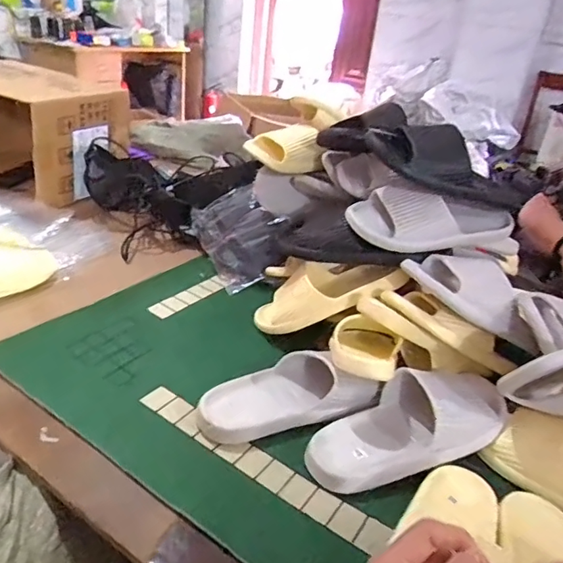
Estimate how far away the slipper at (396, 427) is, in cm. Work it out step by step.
Opposite edges: (304, 462), (499, 392)
Real size across the view ≈ 26.0 cm
Size in the image = sqrt((499 - 304)^2 + (462 - 392)^2) = 207 px
Focal length ≈ 520 px
Distance = focal length * real size / size in the image = 520 * 26.0 / 207 = 65.3 cm
